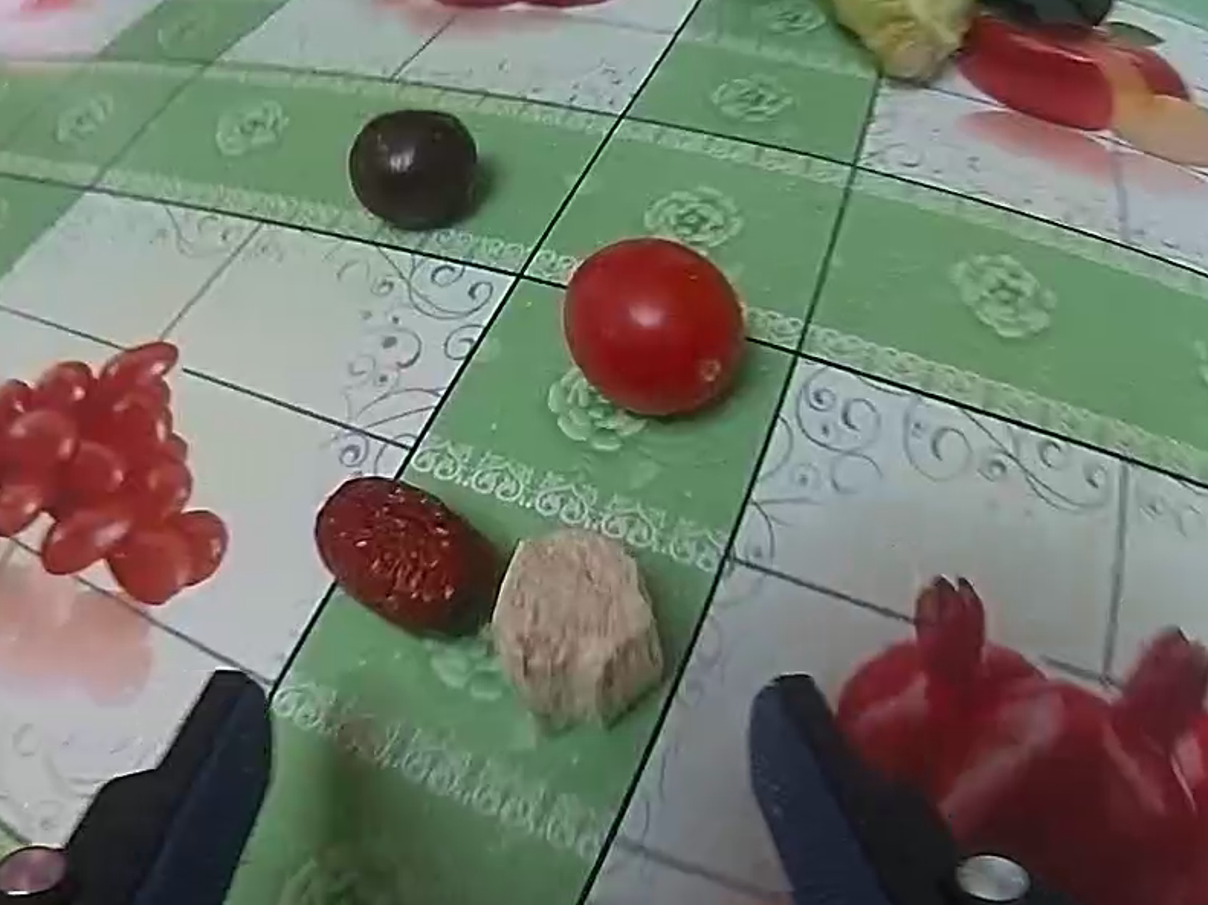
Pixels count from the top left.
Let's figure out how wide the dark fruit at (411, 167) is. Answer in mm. ~28 mm
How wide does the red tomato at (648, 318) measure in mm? ~30 mm
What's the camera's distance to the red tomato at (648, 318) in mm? ~149 mm
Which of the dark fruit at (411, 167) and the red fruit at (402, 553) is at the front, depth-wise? The red fruit
